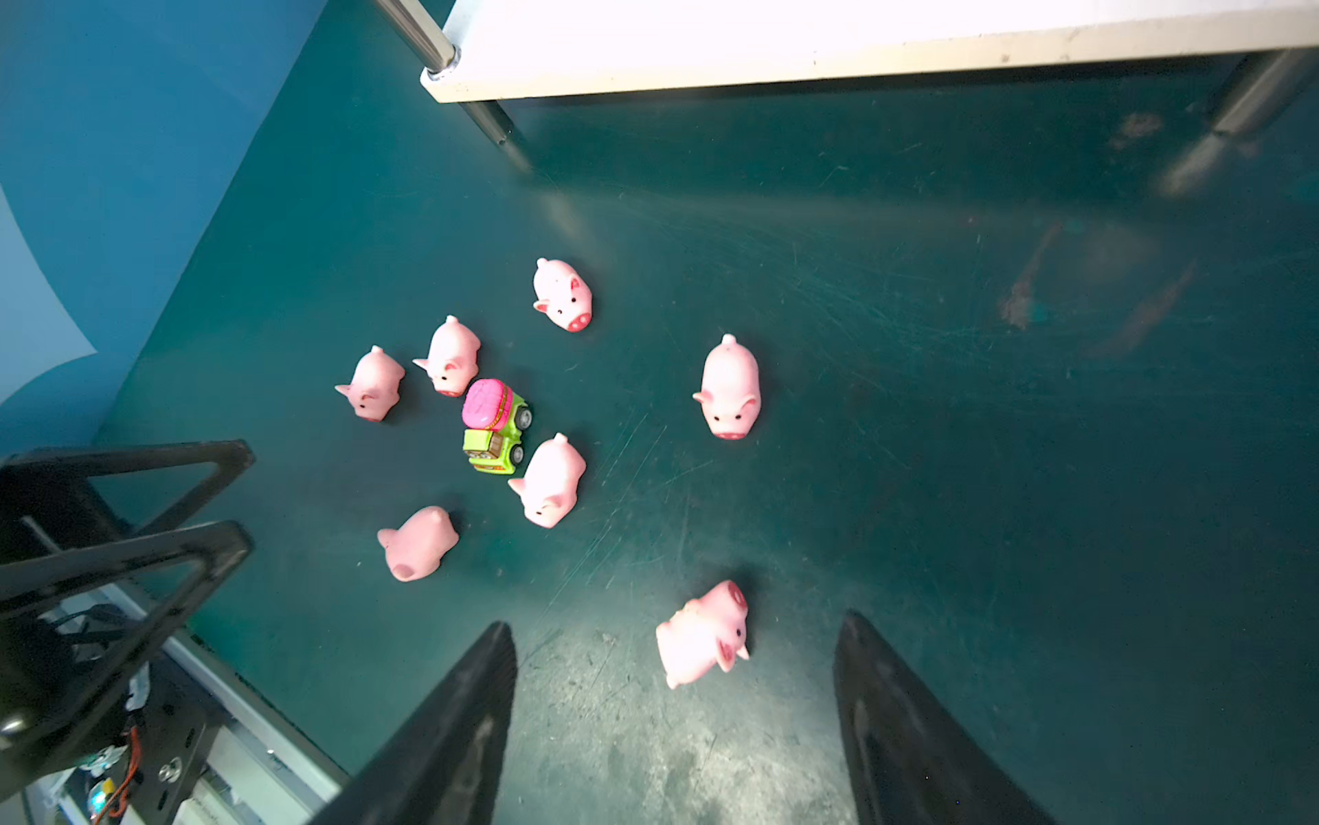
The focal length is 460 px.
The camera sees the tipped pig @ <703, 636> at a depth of 205 millimeters.
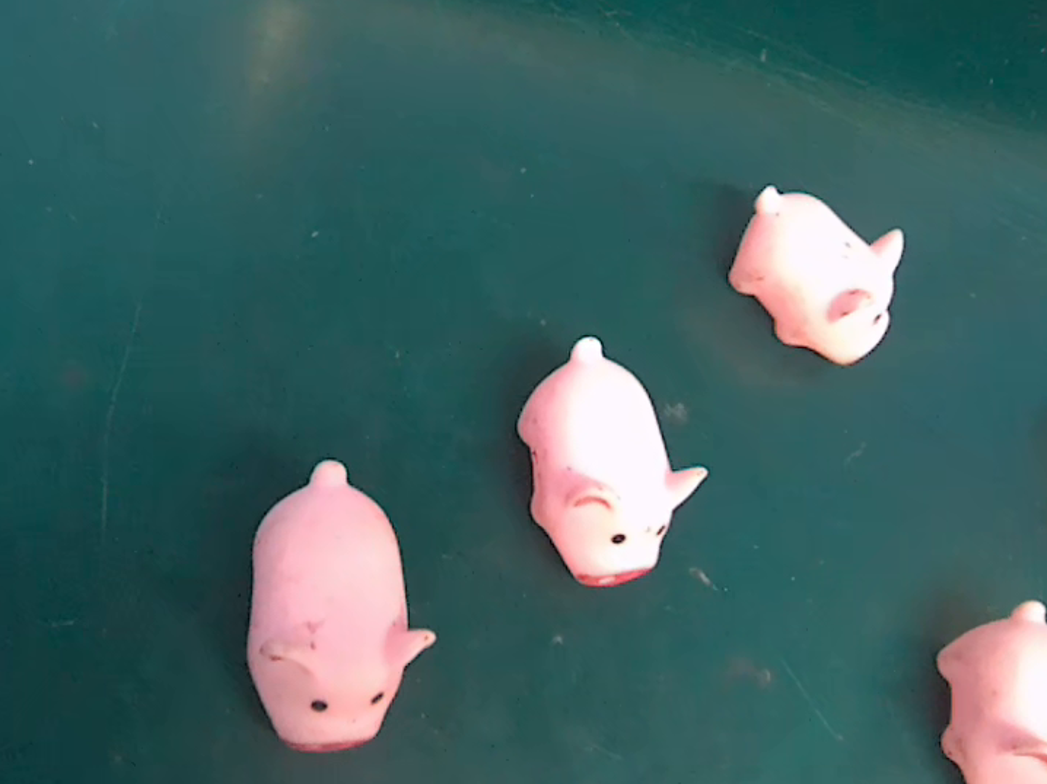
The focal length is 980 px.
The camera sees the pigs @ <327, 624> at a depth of 180 millimeters.
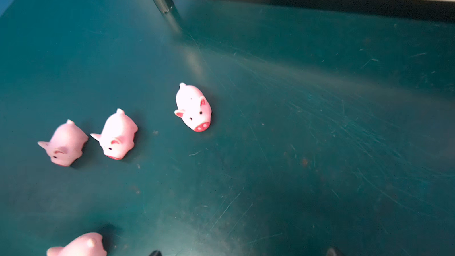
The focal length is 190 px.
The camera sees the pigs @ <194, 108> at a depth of 191 millimeters.
